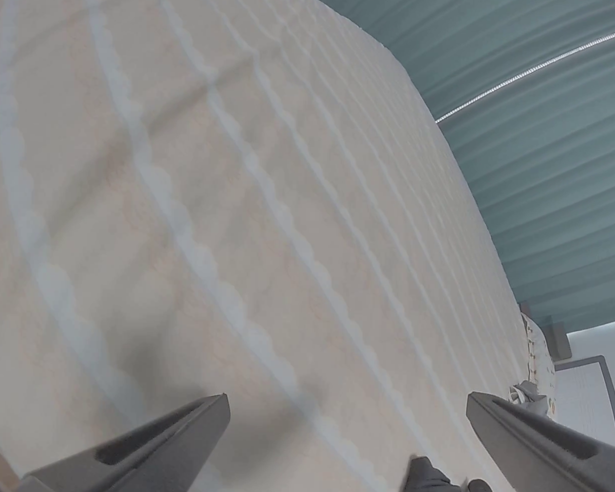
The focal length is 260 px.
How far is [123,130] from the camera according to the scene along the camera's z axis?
139 millimetres

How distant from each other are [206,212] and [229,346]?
8.3 cm

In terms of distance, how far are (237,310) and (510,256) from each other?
1.772 metres

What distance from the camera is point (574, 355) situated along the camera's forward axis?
1.018 m

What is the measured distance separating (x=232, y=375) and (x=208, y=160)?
140 mm

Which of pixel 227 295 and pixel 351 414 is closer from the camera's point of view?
pixel 227 295

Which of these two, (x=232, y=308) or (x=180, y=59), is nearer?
(x=232, y=308)

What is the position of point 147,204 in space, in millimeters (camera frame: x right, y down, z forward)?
(-91, -25, 139)

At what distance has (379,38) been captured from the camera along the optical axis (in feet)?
4.332

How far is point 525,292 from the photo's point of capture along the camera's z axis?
1.346 meters

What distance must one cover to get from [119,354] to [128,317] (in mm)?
18

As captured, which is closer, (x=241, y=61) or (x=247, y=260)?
(x=247, y=260)

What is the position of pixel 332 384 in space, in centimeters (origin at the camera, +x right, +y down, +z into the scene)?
(1.6, 10.2, 17.4)

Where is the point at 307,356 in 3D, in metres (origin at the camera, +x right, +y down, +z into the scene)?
(-0.002, 0.076, 0.170)

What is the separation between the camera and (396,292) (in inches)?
10.74

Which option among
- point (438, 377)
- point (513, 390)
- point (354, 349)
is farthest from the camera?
point (513, 390)

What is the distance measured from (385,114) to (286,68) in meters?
0.285

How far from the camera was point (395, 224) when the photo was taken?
33.0 cm

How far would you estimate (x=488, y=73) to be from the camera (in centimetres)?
105.8

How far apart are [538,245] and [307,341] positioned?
1.736m

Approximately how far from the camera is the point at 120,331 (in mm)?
108

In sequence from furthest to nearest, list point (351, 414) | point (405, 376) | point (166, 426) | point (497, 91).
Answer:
point (497, 91) > point (405, 376) > point (351, 414) > point (166, 426)

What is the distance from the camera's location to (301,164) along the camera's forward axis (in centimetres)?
24.2
